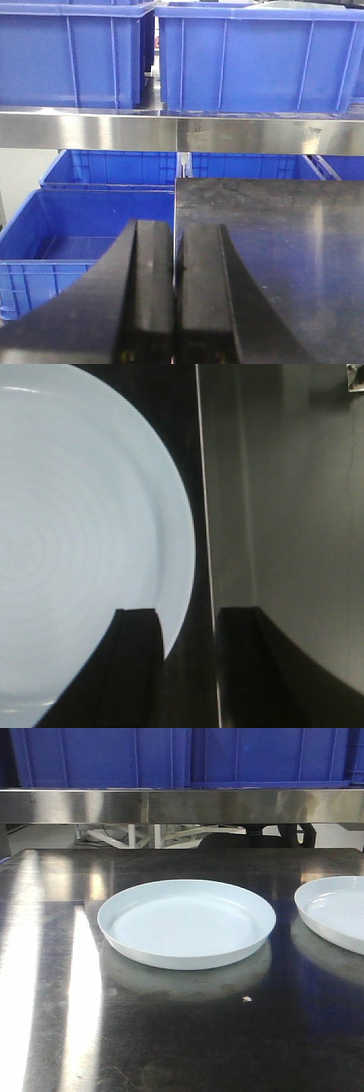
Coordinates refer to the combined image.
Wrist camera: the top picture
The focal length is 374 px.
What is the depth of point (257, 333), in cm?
6.9
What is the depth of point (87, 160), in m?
1.439
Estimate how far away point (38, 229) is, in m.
1.083
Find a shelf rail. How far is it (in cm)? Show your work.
Pixel: (161, 130)
Edges: (175, 151), (176, 116)
Span in the image = sqrt((176 - 175)^2 + (151 - 116)^2) = 35 px
Real span ≈ 5.7 cm
Distance = focal length * real span / span in the image = 374 * 5.7 / 35 = 60.9 cm
